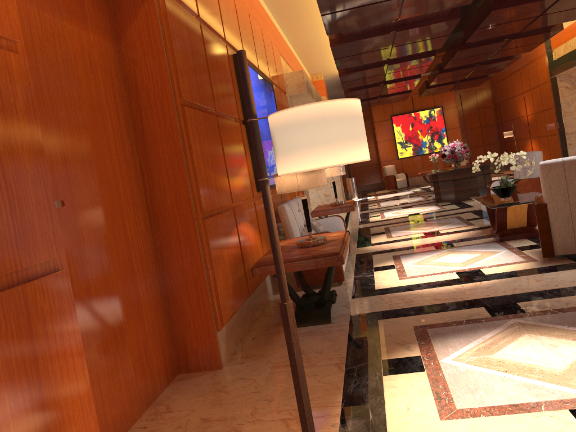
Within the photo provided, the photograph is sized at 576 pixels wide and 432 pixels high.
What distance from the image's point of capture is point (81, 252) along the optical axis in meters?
2.62

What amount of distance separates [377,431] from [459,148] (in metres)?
10.2

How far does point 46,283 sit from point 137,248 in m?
1.49

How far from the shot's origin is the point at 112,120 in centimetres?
318

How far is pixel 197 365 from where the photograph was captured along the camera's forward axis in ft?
11.4

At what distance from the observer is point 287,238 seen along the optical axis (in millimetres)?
5406

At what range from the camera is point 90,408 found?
1864 millimetres

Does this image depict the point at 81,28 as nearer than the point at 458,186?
Yes

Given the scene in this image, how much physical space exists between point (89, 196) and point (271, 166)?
132 inches

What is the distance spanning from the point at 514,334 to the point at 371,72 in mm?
9335

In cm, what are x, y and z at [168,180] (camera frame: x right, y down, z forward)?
(-82, -10, 342)

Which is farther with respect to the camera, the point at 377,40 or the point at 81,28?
the point at 377,40

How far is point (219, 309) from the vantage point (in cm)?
351

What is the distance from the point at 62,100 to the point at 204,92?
144cm

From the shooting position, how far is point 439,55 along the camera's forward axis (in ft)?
51.7

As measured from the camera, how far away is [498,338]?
3.14 m

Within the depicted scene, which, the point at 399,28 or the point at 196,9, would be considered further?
the point at 399,28

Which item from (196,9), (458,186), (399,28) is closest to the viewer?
(196,9)

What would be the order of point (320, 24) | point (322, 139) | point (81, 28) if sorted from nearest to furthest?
point (322, 139) < point (81, 28) < point (320, 24)

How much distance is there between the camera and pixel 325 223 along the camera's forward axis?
6911 millimetres

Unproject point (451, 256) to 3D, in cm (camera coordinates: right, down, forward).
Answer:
(189, 69, 576)

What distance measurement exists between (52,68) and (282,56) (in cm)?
715

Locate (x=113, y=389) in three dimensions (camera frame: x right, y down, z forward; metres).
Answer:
(-0.94, 1.04, 2.69)
